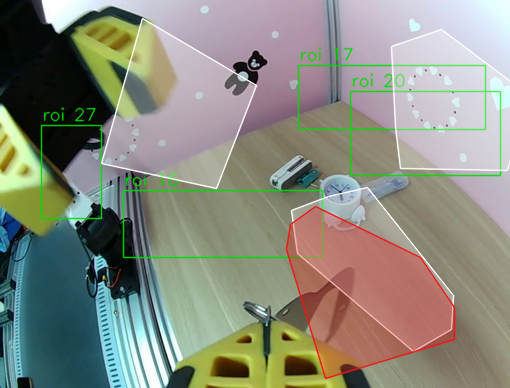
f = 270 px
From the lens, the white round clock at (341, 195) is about 0.522m away.
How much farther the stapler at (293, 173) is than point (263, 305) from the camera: 0.166m.
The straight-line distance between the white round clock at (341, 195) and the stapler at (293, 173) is 0.120m.
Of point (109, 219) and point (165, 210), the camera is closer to point (109, 219).
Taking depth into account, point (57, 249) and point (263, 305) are 0.593m apart.
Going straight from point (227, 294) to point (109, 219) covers 0.252m.
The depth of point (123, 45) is 0.080m.
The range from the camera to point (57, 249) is 0.555m.
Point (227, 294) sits 0.441m from the camera.
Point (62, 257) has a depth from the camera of 0.533m.
